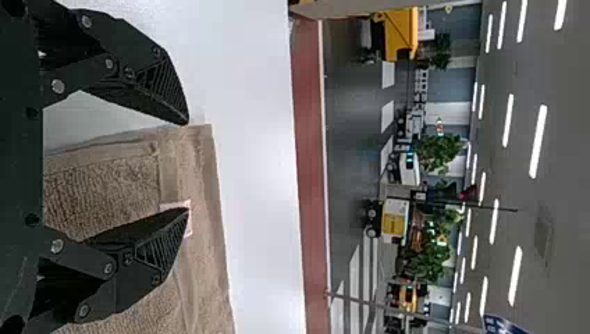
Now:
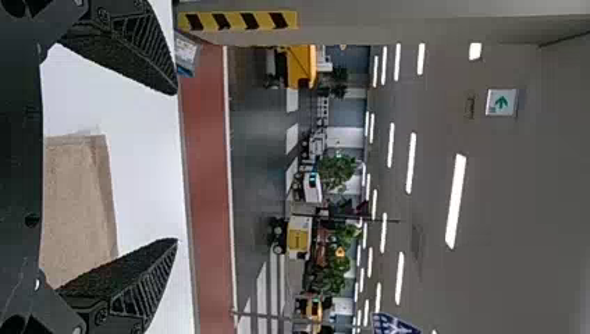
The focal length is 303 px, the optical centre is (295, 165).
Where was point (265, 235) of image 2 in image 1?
[358, 218]
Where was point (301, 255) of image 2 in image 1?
[396, 240]
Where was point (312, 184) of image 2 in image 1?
[409, 165]
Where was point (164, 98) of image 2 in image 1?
[279, 70]
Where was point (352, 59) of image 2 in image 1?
[457, 22]
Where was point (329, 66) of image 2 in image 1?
[430, 33]
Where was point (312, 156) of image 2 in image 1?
[409, 135]
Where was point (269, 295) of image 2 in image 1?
[361, 279]
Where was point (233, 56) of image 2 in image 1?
[328, 31]
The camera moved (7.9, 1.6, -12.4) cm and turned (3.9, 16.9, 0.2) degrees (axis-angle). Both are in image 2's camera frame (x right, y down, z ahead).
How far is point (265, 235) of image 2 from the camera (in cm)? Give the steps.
Same point in image 1: (358, 218)
Lens distortion: small
Corrected for the turn = (358, 218) rotated by (-3.9, -16.9, -0.2) degrees = (268, 239)
Shift in y = 239 - 235 = 4 px, too small to triangulate
Estimated depth: about 500.5 cm
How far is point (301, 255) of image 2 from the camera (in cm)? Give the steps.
Same point in image 1: (396, 240)
Lens distortion: small
Corrected for the turn = (396, 240) rotated by (-3.9, -16.9, -0.2) degrees = (304, 258)
Shift in x = 304 - 301 = 3 px, too small to triangulate
Estimated depth: about 555.6 cm
